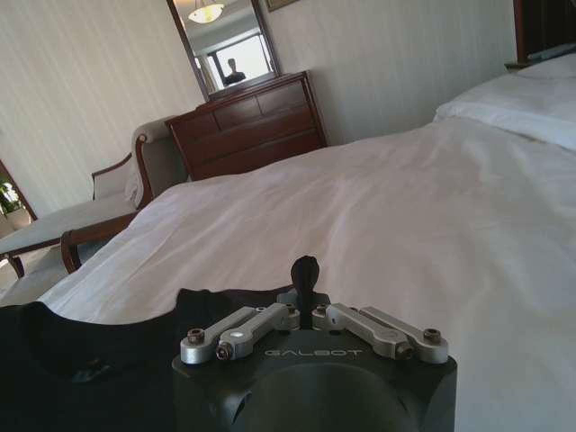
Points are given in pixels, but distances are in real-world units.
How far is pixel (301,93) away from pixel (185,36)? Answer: roughly 1.17 metres
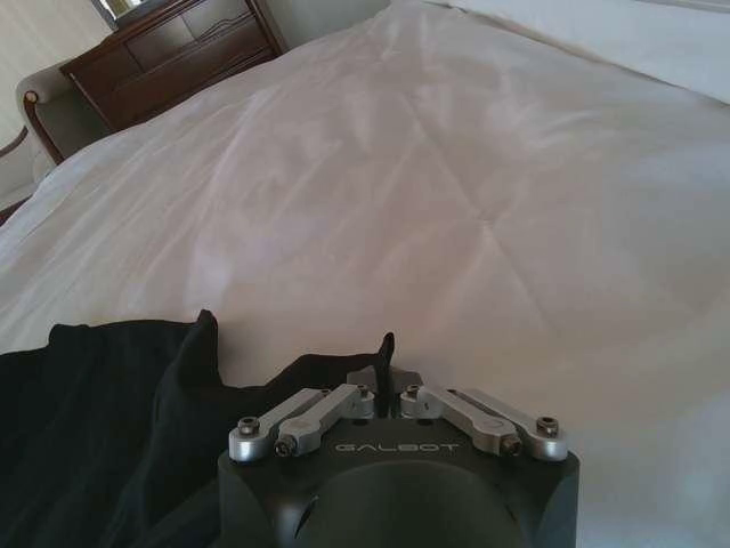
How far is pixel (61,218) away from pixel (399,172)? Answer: roughly 0.65 metres
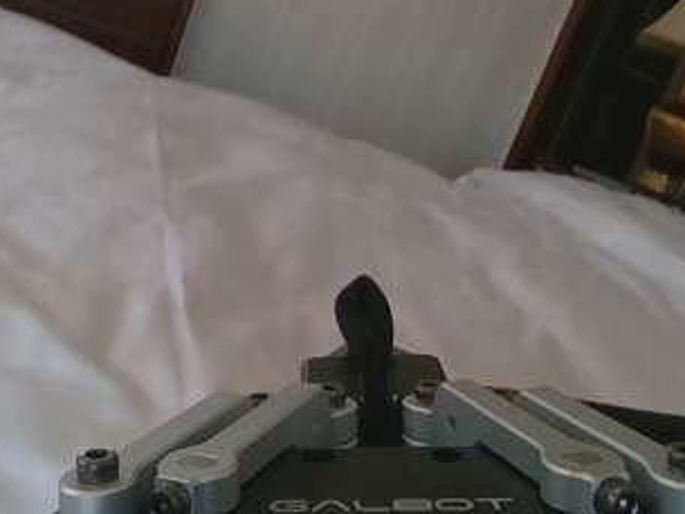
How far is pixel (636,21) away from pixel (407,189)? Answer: roughly 2.73 metres
